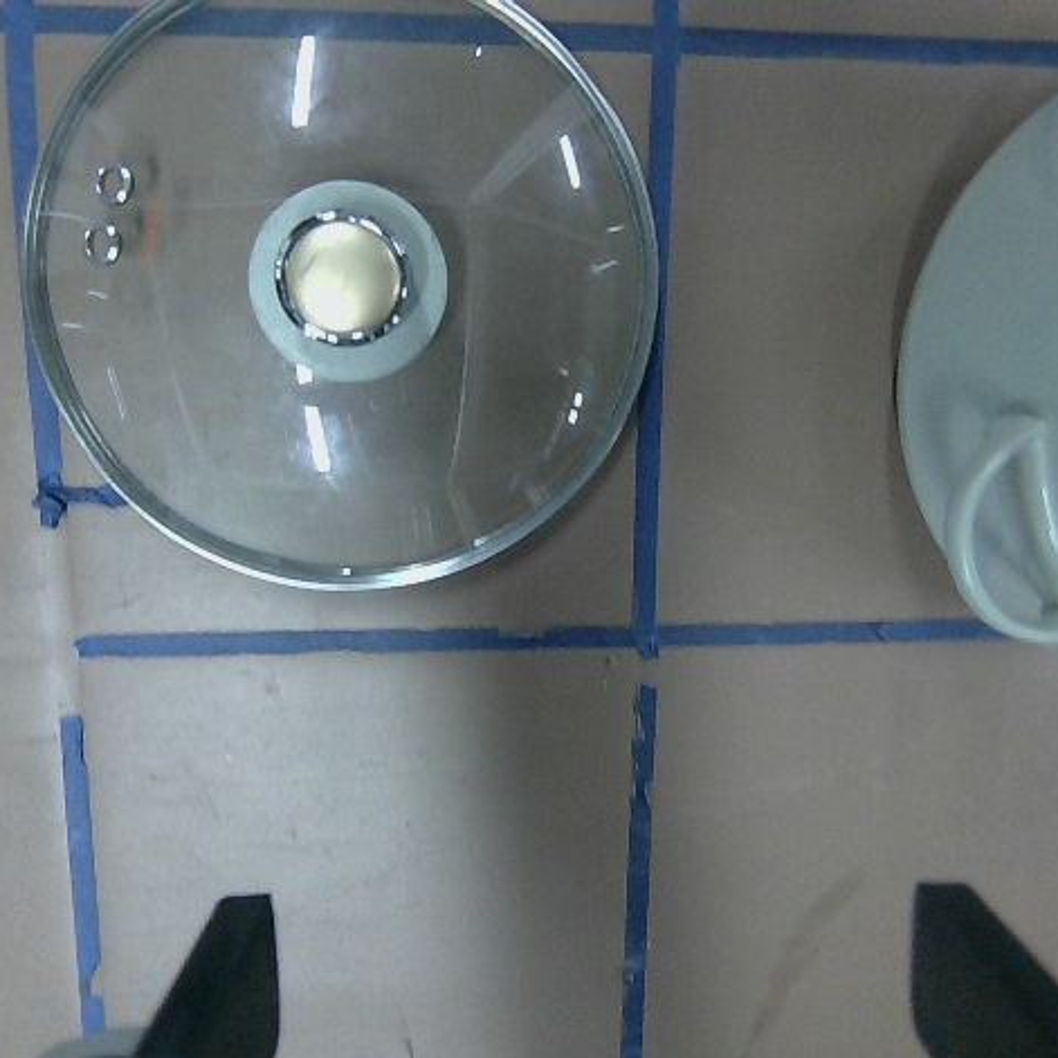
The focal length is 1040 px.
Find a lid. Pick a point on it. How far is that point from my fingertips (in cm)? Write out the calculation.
Where the fingertips would meet: at (585, 915), depth ~ 16.0 cm
Lid: at (499, 405), depth ~ 42.0 cm
Forward = object depth - fingertip depth = 42.0 - 16.0 = 26.0 cm
Right of the fingertips ~ -1.5 cm
Down from the fingertips ~ -11.2 cm
Straight-line distance = sqrt(forward**2 + right**2 + down**2) = sqrt(26.0**2 + (-1.5)**2 + (-11.2)**2) = 28.3 cm
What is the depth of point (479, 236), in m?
0.407
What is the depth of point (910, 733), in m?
0.464
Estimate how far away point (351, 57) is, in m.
0.390
